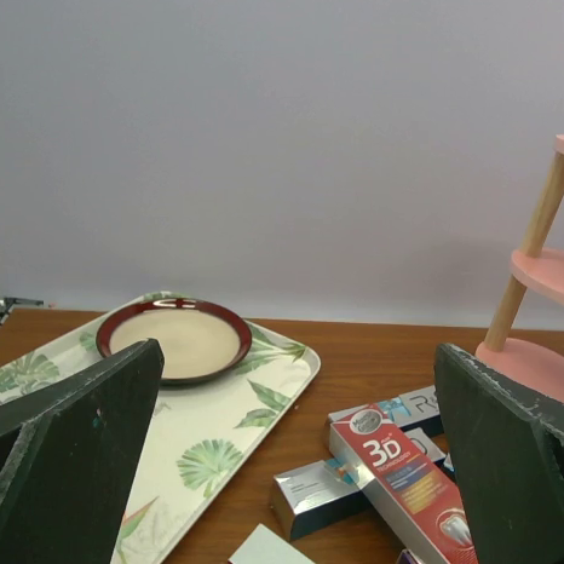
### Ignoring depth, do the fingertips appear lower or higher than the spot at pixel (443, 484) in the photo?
Higher.

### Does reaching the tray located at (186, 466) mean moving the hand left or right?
Left.

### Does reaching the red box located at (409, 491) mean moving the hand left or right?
Right.

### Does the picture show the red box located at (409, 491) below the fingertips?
Yes.

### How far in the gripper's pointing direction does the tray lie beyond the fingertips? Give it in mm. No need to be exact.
96 mm.

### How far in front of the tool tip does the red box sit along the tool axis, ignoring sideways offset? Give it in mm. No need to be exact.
52 mm.

